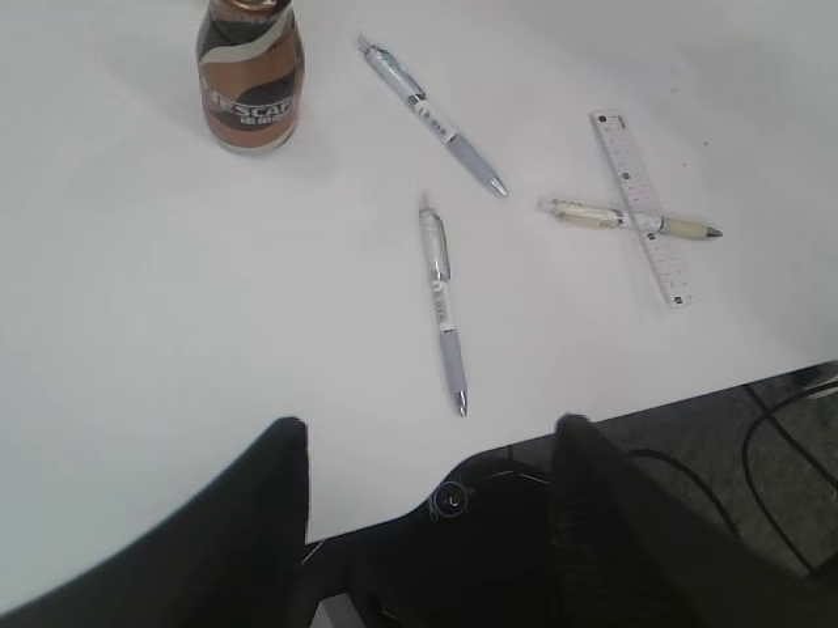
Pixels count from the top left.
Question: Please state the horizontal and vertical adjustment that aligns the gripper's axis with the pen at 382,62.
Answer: left: 3.1 cm / up: 6.1 cm

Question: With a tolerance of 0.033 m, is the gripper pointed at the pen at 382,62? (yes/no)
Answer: no

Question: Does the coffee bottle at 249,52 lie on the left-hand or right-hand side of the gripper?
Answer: left

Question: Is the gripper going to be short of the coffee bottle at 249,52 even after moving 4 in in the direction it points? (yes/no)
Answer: yes

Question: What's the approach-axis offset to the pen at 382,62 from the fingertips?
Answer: around 37.1 cm

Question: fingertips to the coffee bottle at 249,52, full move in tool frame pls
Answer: left: 8.7 cm / up: 6.9 cm / forward: 23.4 cm

